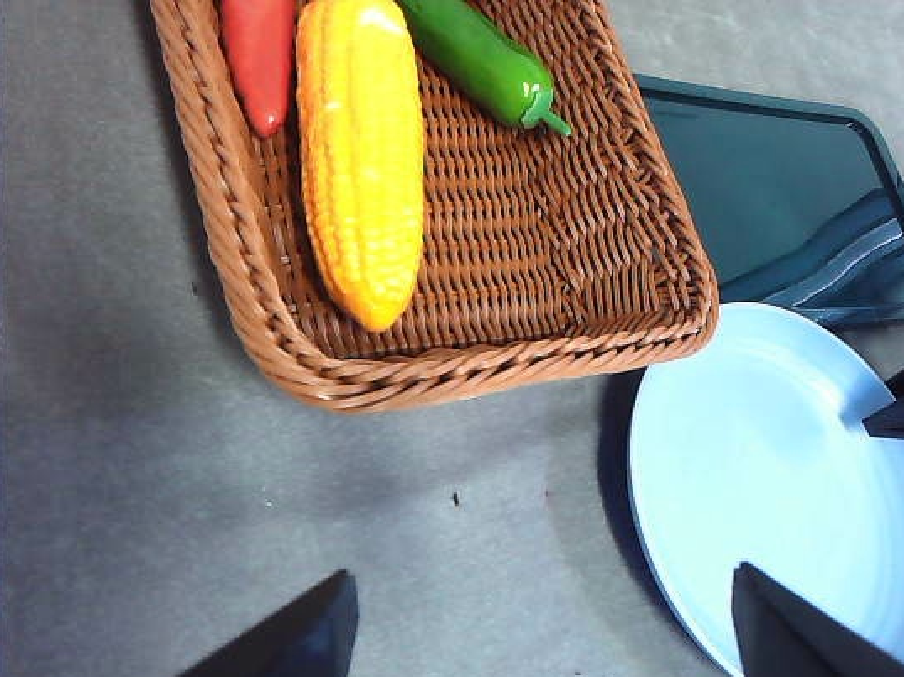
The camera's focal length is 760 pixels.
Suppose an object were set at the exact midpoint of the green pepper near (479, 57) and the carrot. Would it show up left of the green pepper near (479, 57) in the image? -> yes
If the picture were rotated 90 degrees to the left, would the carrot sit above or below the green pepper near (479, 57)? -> below
